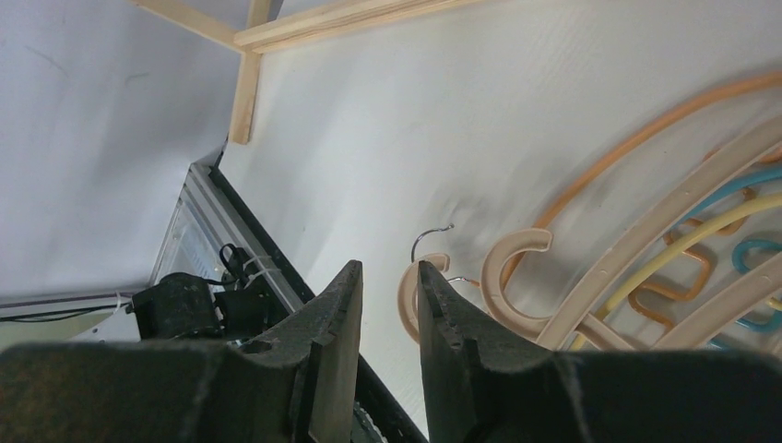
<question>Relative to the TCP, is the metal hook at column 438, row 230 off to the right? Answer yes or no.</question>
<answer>Yes.</answer>
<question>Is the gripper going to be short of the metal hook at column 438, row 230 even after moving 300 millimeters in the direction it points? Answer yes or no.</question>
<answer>No.</answer>
